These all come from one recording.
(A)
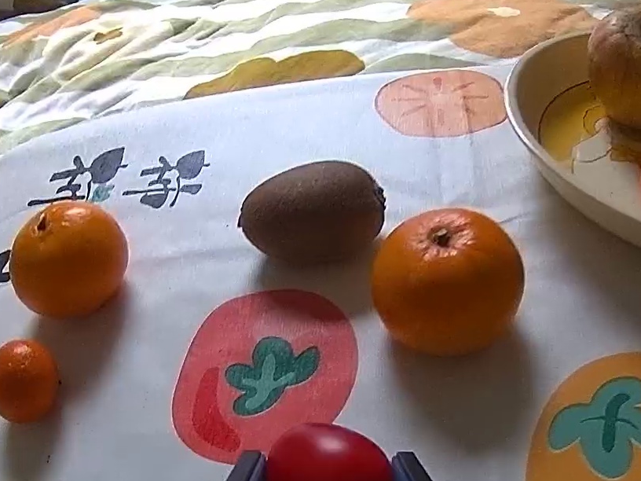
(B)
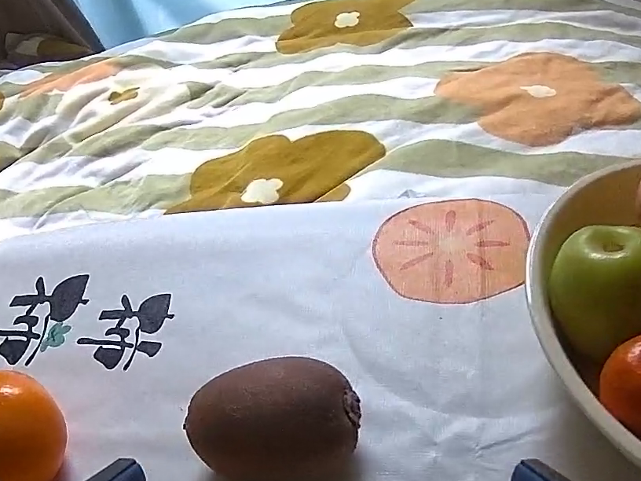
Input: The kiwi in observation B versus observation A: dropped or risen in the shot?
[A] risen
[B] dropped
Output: [B] dropped
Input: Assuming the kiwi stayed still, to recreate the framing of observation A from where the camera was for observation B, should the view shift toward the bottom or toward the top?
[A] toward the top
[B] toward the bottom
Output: [B] toward the bottom
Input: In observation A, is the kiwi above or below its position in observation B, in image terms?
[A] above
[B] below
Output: [A] above
